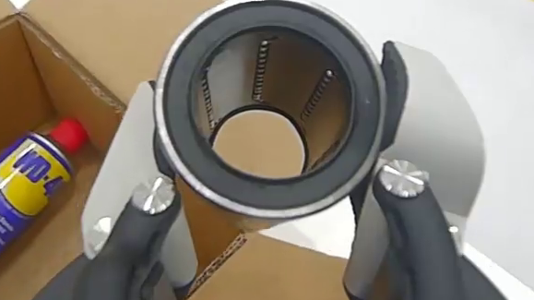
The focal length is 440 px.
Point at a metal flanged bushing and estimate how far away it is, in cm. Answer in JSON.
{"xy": [285, 57], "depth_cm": 11.6}
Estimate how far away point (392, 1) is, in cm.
183.8
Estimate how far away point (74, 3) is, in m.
0.39
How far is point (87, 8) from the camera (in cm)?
38.8
